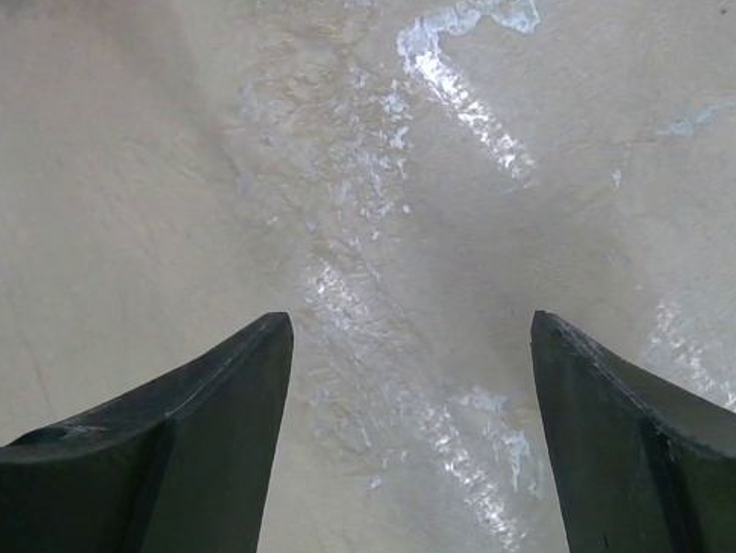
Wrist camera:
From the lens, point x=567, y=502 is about 0.12 meters away.
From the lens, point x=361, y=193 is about 0.24 meters away.
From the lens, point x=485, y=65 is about 0.22 meters away.
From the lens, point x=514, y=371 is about 0.22 meters away.
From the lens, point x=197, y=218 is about 0.27 meters away.
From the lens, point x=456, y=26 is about 0.23 meters away.
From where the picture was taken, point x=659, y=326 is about 0.20 meters away.
